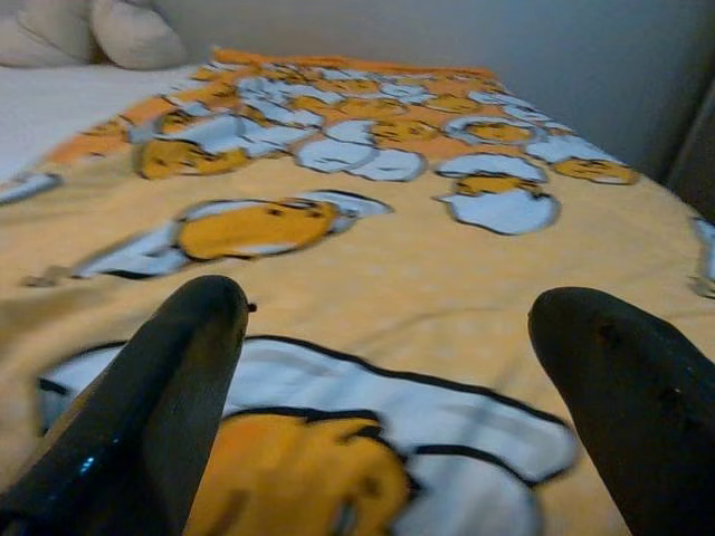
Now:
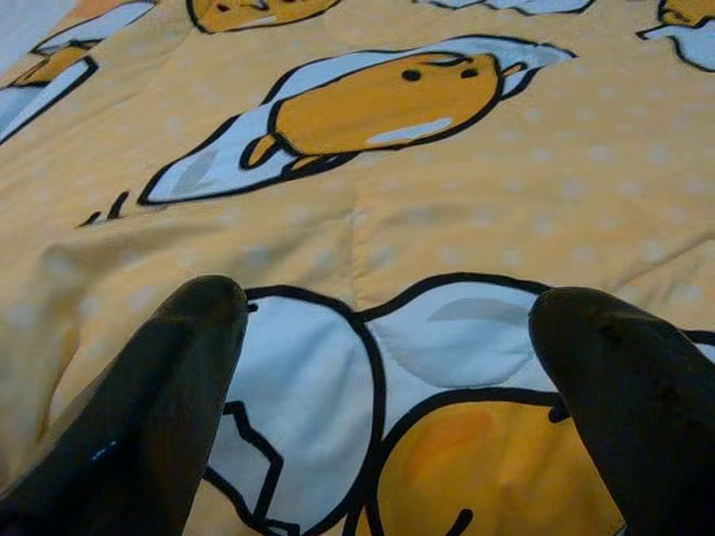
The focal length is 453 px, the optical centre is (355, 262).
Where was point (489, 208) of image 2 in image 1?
[298, 295]
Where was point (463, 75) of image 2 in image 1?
[308, 215]
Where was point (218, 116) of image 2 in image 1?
[138, 228]
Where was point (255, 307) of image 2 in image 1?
hidden
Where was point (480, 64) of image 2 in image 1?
[325, 210]
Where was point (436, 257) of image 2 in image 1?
[256, 321]
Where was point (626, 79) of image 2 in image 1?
[413, 226]
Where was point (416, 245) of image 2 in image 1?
hidden
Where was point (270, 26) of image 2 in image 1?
[193, 175]
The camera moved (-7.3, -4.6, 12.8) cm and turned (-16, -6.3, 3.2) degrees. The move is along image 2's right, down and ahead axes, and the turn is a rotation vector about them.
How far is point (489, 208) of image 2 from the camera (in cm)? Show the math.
Same point in image 1: (298, 295)
Lens distortion: small
Corrected for the turn = (298, 295) rotated by (16, 6.3, -3.2) degrees = (346, 169)
Parallax in x = 346 - 489 = -143 px
Pixels from centre = 346 - 355 = -9 px
Depth = (focal length × move right - pixels from centre × move ahead) / parallax = (453 × (-7.3) - (-9) × 12.8) / (-143) = (-3306.9 - (-115.2)) / (-143) = -3191.7 / (-143) = 22.3 cm
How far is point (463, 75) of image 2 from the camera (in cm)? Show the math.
Same point in image 1: (308, 215)
Lens distortion: small
Corrected for the turn = (308, 215) rotated by (16, 6.3, -3.2) degrees = (350, 82)
Parallax in x = 350 - 463 = -113 px
Pixels from centre = 350 - 355 = -5 px
Depth = (focal length × move right - pixels from centre × move ahead) / parallax = (453 × (-7.3) - (-5) × 12.8) / (-113) = (-3306.9 - (-64)) / (-113) = -3242.9 / (-113) = 28.7 cm
